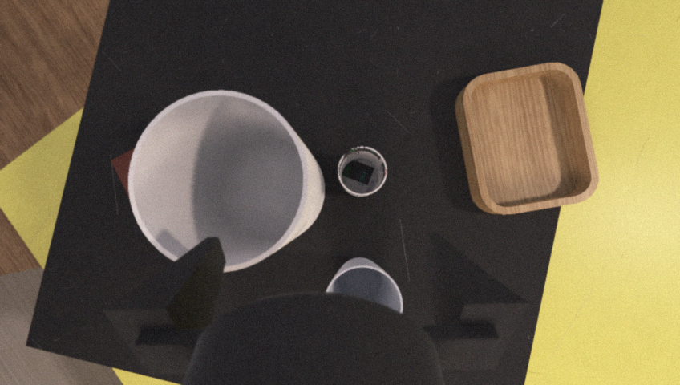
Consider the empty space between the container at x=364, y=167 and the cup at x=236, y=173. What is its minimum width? ~1.4 centimetres
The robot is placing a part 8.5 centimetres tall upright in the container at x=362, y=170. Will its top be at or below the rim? no
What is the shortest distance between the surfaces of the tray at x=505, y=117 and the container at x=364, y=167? ~7.6 centimetres
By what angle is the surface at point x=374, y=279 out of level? ~0°
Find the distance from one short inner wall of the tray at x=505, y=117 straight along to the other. ~10.5 centimetres
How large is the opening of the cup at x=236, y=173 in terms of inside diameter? ~9.1 centimetres
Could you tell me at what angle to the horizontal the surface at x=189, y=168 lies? ~90°
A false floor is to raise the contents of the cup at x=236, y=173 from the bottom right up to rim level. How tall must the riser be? ~11.5 centimetres
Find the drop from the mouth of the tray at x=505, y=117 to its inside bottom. ~1.6 centimetres
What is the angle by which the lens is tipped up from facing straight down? ~3°
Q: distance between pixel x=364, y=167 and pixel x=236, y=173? ~11.3 centimetres
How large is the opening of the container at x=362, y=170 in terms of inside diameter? ~3.3 centimetres
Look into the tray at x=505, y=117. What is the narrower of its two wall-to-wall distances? ~8.4 centimetres
